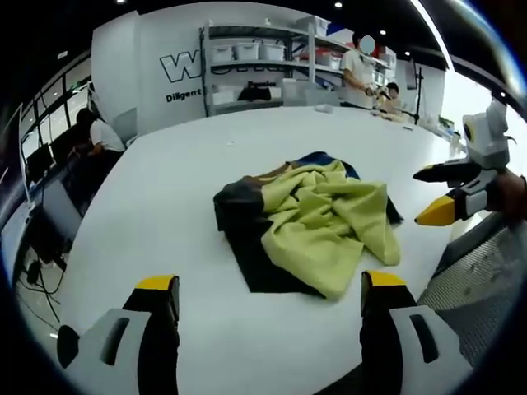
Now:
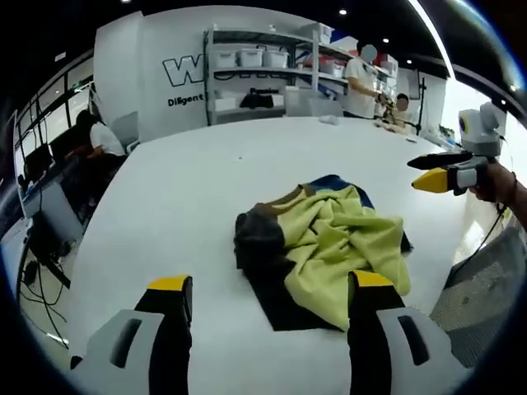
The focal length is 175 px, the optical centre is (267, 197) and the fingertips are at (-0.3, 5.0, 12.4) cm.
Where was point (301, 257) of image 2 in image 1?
[279, 219]
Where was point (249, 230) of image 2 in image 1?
[231, 195]
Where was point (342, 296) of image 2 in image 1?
[322, 259]
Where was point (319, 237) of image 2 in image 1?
[300, 203]
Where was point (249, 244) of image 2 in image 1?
[229, 206]
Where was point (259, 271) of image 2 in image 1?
[239, 233]
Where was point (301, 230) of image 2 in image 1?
[282, 196]
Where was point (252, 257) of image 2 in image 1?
[231, 218]
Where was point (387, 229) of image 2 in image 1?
[369, 193]
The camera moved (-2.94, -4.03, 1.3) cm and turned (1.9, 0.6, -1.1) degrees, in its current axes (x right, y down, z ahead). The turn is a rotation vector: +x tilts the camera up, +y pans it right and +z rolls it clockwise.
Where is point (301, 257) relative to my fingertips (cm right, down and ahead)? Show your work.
Match in image 1: (279, 219)
Lens distortion: too large to triangulate
Estimated depth ≈ 20.7 cm
Right of the camera ≈ 4.3 cm
Down from the camera ≈ 7.5 cm
From the fingertips = (right, down, depth) - fingertips = (4.3, 7.5, 20.7) - (-0.3, 5.0, 12.4) = (4.6, 2.5, 8.3) cm
Between the fingers? no
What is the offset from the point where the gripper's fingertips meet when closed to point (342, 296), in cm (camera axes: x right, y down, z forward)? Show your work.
Match in image 1: (322, 259)
Lens distortion: too large to triangulate
Estimated depth ≈ 16.7 cm
Right of the camera ≈ 8.7 cm
Down from the camera ≈ 11.5 cm
From the fingertips = (right, down, depth) - fingertips = (8.7, 11.5, 16.7) - (-0.3, 5.0, 12.4) = (9.0, 6.5, 4.3) cm
Between the fingers? no
